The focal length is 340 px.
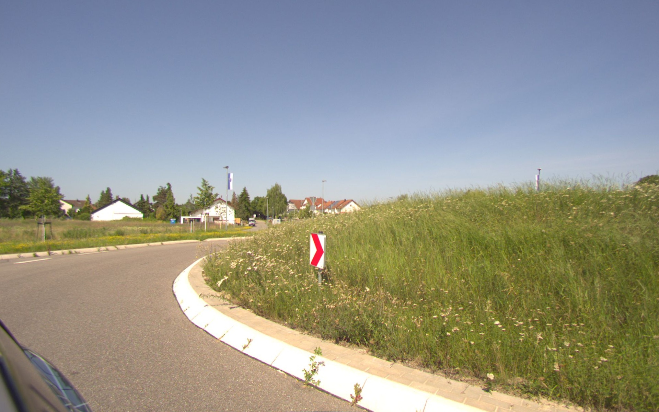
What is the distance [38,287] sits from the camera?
761cm

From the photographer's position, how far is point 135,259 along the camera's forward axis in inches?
523

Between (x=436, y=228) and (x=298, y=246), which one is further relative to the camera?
(x=298, y=246)

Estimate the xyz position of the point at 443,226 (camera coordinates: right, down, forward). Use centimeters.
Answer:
(195, 34, 561)

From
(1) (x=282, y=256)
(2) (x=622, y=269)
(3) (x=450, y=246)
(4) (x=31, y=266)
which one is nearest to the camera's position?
(2) (x=622, y=269)

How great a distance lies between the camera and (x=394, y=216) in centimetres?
787

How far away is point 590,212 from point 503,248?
3034 mm

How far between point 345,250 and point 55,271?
9127mm

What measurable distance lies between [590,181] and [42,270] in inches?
586

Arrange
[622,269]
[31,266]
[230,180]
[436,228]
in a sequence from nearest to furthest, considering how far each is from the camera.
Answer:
[622,269] < [436,228] < [31,266] < [230,180]

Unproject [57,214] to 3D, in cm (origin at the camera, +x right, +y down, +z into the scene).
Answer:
(-1701, 58, 2182)

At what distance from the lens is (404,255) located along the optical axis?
5.09 metres

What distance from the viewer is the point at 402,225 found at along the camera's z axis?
6781mm

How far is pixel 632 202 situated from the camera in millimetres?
6885

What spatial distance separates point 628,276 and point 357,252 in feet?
11.4

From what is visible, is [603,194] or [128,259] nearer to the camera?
[603,194]

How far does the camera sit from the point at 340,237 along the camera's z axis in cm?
739

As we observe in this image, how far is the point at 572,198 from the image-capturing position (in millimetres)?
6624

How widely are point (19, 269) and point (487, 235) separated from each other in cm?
1336

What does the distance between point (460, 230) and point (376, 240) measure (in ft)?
4.71

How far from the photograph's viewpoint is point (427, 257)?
16.5ft

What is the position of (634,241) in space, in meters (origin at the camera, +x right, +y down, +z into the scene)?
(3.84, 0.44, 4.25)

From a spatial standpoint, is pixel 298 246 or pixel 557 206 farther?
pixel 298 246
